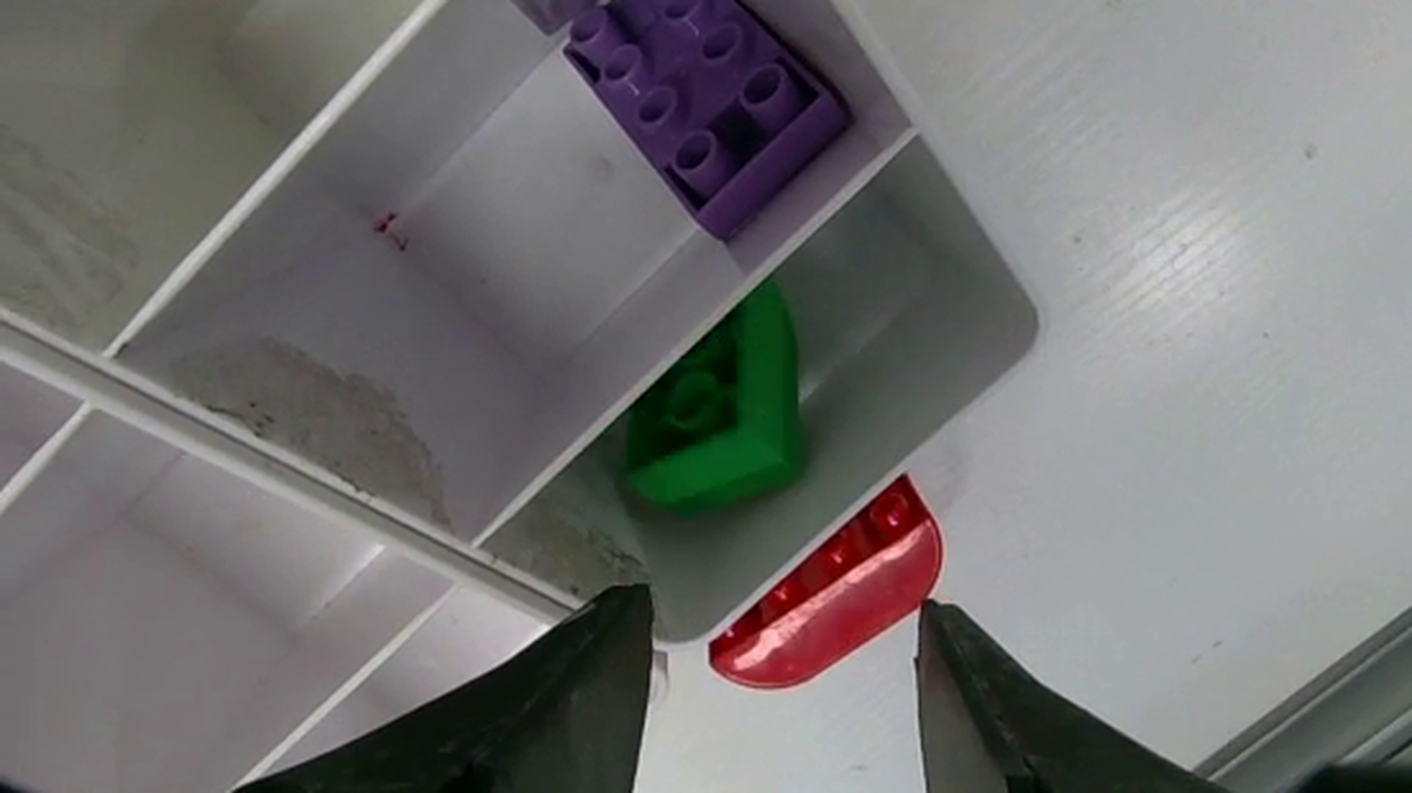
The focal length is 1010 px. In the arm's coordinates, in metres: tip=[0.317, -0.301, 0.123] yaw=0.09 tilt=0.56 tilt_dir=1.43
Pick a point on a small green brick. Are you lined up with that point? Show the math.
Small green brick: pixel (720, 420)
Where the gripper would land: (747, 485)
Gap right in the picture ≈ -0.005 m
Gap up in the picture ≈ 0.013 m
Picture right, in the arm's axes = (cos(yaw), sin(yaw)) = (cos(0.09), sin(0.09)) = (0.996, 0.090)
Picture up, in the arm's axes = (-sin(yaw), cos(yaw)) = (-0.090, 0.996)
Move = gap right × picture right + gap up × picture up = -0.005 × (0.996, 0.090) + 0.013 × (-0.090, 0.996) = (-0.006, 0.012) m
New position = tip + move = (0.317, -0.301) + (-0.006, 0.012) = (0.311, -0.289) m
Distance to move = √((-0.006)² + 0.012²) = 0.013 m
Lined up (within 0.02 m)? 0.013 < 0.02, so yes
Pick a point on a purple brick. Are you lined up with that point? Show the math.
Purple brick: pixel (712, 98)
Where the gripper would land: (747, 485)
Gap right in the picture ≈ -0.004 m
Gap up in the picture ≈ 0.075 m
Picture right, in the arm's axes = (cos(yaw), sin(yaw)) = (cos(0.09), sin(0.09)) = (0.996, 0.090)
Picture up, in the arm's axes = (-sin(yaw), cos(yaw)) = (-0.090, 0.996)
Move = gap right × picture right + gap up × picture up = -0.004 × (0.996, 0.090) + 0.075 × (-0.090, 0.996) = (-0.011, 0.074) m
New position = tip + move = (0.317, -0.301) + (-0.011, 0.074) = (0.306, -0.227) m
Distance to move = √((-0.011)² + 0.074²) = 0.075 m
Lined up (within 0.02 m)? 0.075 ≥ 0.02, so no
